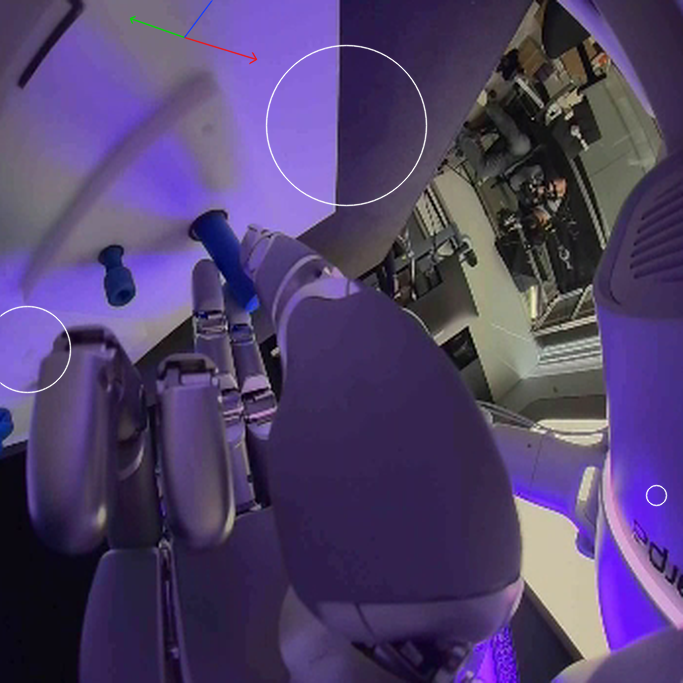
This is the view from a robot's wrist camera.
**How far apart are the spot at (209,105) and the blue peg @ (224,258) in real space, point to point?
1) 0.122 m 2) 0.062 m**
2)

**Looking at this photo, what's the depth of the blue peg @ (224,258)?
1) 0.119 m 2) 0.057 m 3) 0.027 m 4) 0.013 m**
1)

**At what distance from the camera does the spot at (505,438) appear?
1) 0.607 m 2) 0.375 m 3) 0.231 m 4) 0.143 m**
2)

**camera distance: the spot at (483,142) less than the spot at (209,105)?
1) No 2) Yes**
1)

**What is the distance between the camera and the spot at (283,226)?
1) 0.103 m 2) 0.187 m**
2)

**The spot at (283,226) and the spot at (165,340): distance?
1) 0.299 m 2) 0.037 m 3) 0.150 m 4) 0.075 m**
3)

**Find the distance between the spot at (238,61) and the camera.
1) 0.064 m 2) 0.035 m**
1)

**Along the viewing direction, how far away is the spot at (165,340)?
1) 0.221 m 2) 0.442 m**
1)

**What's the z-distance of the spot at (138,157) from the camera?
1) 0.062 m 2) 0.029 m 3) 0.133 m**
1)

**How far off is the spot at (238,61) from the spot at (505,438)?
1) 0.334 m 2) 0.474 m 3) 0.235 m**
2)

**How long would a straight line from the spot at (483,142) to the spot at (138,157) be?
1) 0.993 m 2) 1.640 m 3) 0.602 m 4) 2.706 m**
4)

